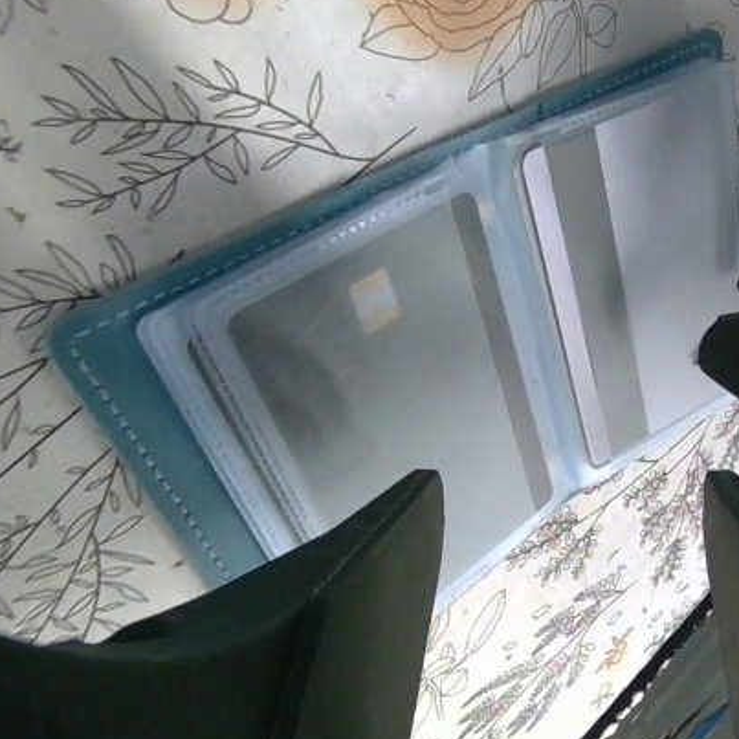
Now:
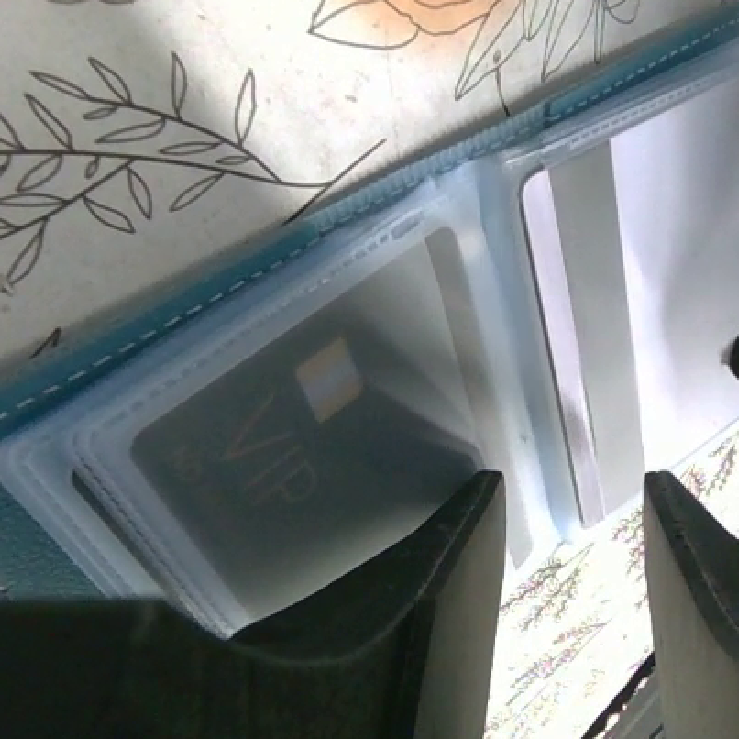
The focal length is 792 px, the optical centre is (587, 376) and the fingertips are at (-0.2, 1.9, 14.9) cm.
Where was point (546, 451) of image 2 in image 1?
[555, 396]
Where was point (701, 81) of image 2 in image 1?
[668, 85]
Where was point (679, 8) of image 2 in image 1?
[649, 36]
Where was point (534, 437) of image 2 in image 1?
[544, 381]
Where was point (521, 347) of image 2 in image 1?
[530, 298]
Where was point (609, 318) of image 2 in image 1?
[603, 276]
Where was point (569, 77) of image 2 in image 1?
[559, 87]
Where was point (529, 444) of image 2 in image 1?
[540, 387]
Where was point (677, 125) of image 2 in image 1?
[653, 123]
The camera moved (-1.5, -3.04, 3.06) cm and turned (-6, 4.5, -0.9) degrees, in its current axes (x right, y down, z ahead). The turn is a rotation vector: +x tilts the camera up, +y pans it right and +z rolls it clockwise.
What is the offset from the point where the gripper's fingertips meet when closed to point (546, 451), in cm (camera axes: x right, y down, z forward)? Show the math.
Match in image 1: (555, 396)
Lens distortion: small
With the camera's turn undone = (555, 396) rotated by (6, -4.5, 0.9) degrees = (492, 312)
Parallax in y = 312 - 451 = -139 px
Pixels from centre = 312 - 376 = -64 px
Depth = (focal length · move down - pixels from centre · move ahead) / parallax = (792 · (-3.04) - (-64) · 3.06) / (-139) = (-2407.68 - (-195.84)) / (-139) = -2211.84 / (-139) = 15.9 cm
Right of the camera = (x - centre x) · depth / focal length = (546 - 587) · 15.9 / 792 = -0.8 cm
Down from the camera = (y - centre y) · depth / focal length = (451 - 376) · 15.9 / 792 = 1.5 cm
From the fingertips = (right, down, depth) - fingertips = (-0.8, 1.5, 15.9) - (-0.2, 1.9, 14.9) = (-0.6, -0.4, 1.0) cm
Is that point where the fingertips would close? maybe
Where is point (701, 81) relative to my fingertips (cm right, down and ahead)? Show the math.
Match in image 1: (668, 85)
Lens distortion: small
With the camera's turn undone = (668, 85) rotated by (6, -4.5, 0.9) degrees = (613, -11)
Parallax in y = -11 - 81 = -92 px
Pixels from centre = -11 - 376 = -387 px
Depth = (focal length · move down - pixels from centre · move ahead) / parallax = (792 · (-3.04) - (-387) · 3.06) / (-92) = (-2407.68 - (-1184.22)) / (-92) = -1223.46 / (-92) = 13.3 cm
Right of the camera = (x - centre x) · depth / focal length = (701 - 587) · 13.3 / 792 = 1.9 cm
Down from the camera = (y - centre y) · depth / focal length = (81 - 376) · 13.3 / 792 = -5.0 cm
From the fingertips = (right, down, depth) - fingertips = (1.9, -5.0, 13.3) - (-0.2, 1.9, 14.9) = (2.1, -6.9, -1.6) cm
Is that point where the fingertips would close? no
